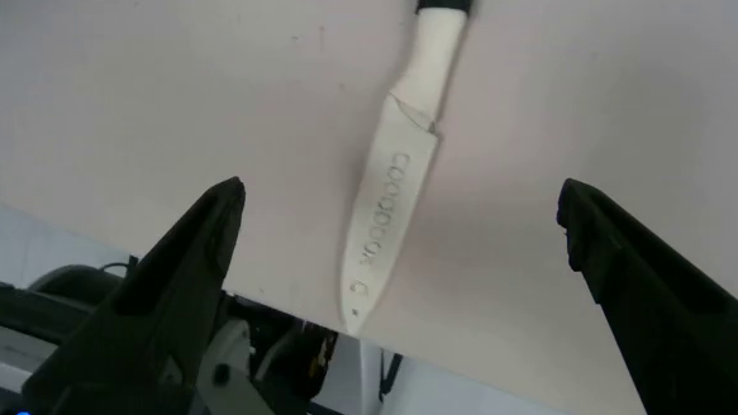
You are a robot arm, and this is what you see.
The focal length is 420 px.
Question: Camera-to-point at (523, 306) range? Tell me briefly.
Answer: Somewhere near 6.9 inches.

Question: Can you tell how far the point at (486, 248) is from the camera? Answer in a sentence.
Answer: The camera is 6.8 inches from the point at (486, 248).

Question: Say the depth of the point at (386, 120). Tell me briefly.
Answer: About 6.6 inches.

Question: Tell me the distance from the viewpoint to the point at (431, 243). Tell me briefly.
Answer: 6.9 inches, roughly.

